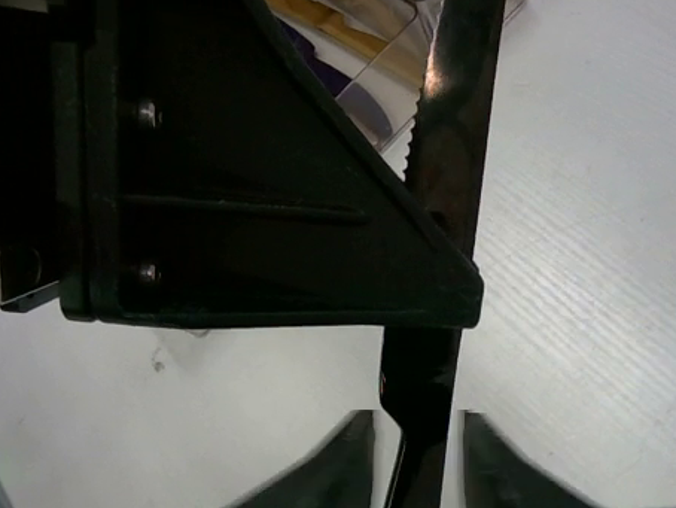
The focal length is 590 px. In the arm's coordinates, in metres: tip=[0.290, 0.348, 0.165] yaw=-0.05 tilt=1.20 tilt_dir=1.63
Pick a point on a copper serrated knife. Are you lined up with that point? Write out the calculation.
Copper serrated knife: pixel (448, 136)
Spot straight below the gripper: (416, 423)
Offset right in the picture ≈ 0.017 m
Offset up in the picture ≈ 0.061 m
Picture right, in the arm's axes = (cos(yaw), sin(yaw)) = (cos(-0.05), sin(-0.05)) = (0.999, -0.050)
Picture up, in the arm's axes = (-sin(yaw), cos(yaw)) = (0.050, 0.999)
Move = offset right × picture right + offset up × picture up = 0.017 × (0.999, -0.050) + 0.061 × (0.050, 0.999) = (0.020, 0.060) m
Target = tip + move = (0.290, 0.348) + (0.020, 0.060) = (0.310, 0.408) m
Distance to move = √(0.020² + 0.060²) = 0.063 m
Lined up (within 0.02 m)? 0.063 ≥ 0.02, so no
